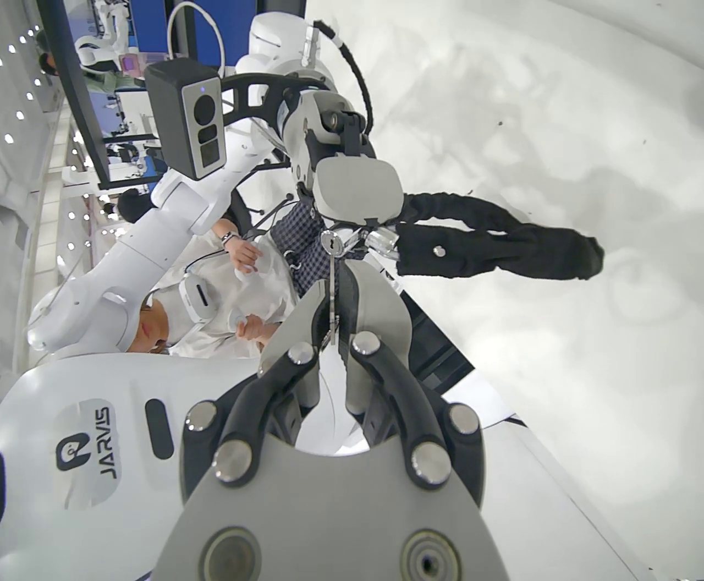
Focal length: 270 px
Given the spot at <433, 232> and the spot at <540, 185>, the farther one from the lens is the spot at <540, 185>.
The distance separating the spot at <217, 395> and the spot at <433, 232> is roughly 354 millimeters.
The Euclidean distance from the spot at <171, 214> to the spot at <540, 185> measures 548 millimeters.
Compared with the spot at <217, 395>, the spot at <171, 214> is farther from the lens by 97 millimeters.
